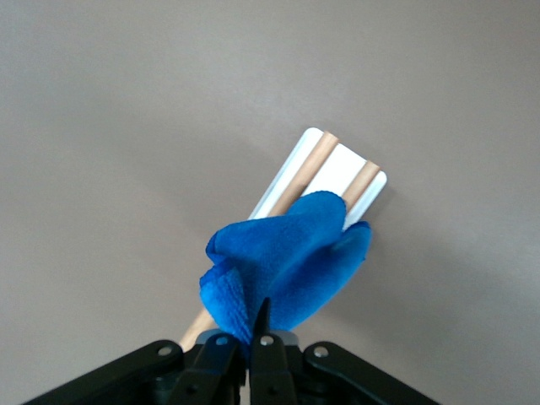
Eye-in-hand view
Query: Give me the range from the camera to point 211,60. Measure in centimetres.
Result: The depth of point 211,60 is 39.6 centimetres.
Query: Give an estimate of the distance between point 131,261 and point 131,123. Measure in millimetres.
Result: The 3D distance between point 131,261 and point 131,123 comes to 185 millimetres.
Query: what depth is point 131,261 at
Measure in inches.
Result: The z-distance from the camera to point 131,261 is 17.7 inches.
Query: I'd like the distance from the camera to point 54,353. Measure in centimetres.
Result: Point 54,353 lies at roughly 49.2 centimetres from the camera.
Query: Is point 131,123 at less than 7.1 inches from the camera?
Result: nope
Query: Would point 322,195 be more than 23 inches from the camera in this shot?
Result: nope
